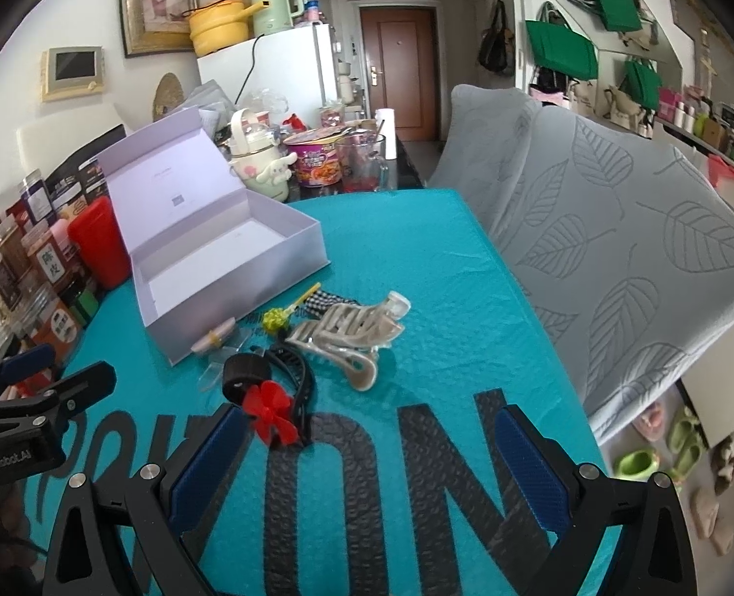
[INFO] the spot at (427,79) or the spot at (466,295) in front: the spot at (466,295)
[INFO] the spot at (504,497) camera range: 0.154 meters
[INFO] estimated 3D distance, the spot at (605,336) to the spot at (427,79): 3.963 meters
[INFO] further back: the spot at (225,546) or the spot at (519,362): the spot at (519,362)
[INFO] measured depth of the spot at (605,336): 0.283 meters
[INFO] the spot at (388,287) camera distance: 0.321 meters
[INFO] range the spot at (388,287) to the spot at (519,362): 0.155 meters
